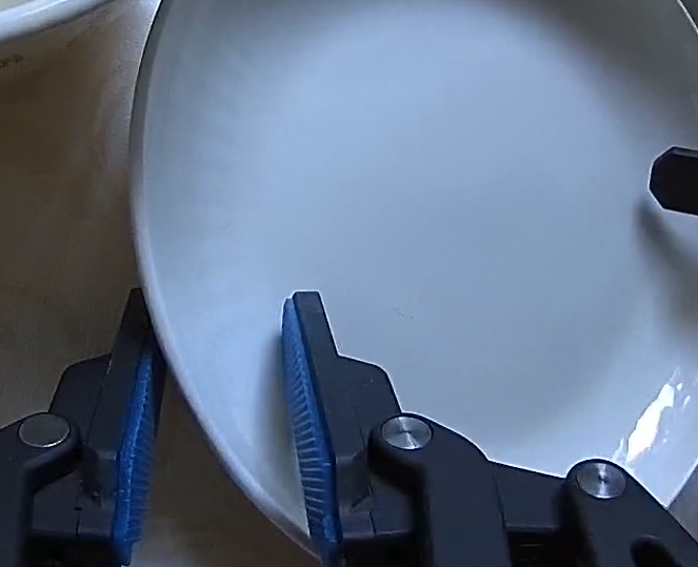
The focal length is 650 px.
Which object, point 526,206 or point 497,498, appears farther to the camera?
point 526,206

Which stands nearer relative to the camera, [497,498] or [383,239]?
[497,498]

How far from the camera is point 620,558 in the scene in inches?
2.57

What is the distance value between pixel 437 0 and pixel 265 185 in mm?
65

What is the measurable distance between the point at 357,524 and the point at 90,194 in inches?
3.10

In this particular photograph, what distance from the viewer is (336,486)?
0.077 meters

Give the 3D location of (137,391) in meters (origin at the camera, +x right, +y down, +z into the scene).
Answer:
(-0.029, 0.016, 0.088)

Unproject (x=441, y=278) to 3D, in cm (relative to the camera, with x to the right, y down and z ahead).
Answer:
(2.0, -0.1, 14.1)

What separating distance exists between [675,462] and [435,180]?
9.7 cm

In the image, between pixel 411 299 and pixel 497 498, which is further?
pixel 411 299

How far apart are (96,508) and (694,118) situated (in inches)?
7.06

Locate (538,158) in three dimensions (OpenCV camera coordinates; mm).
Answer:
(48, -29, 157)

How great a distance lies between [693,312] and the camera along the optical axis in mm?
164

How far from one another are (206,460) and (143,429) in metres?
0.040

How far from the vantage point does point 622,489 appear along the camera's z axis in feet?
0.247

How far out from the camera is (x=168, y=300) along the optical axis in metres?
0.098

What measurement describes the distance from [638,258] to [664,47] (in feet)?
0.199

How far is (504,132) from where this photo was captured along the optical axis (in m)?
0.153

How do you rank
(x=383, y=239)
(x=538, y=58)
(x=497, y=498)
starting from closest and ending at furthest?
(x=497, y=498) → (x=383, y=239) → (x=538, y=58)

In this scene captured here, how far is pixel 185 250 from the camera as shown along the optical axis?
10.6 cm

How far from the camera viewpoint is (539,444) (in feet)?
0.474

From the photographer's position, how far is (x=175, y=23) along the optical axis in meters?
0.099

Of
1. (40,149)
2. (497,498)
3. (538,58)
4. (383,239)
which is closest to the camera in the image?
(497,498)
